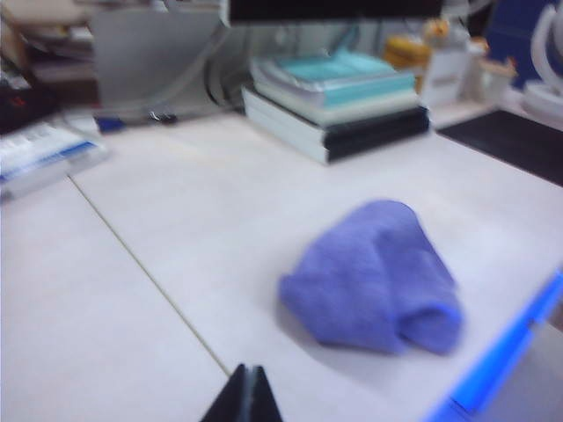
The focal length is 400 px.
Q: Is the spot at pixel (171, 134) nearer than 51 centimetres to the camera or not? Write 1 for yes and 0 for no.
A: 0
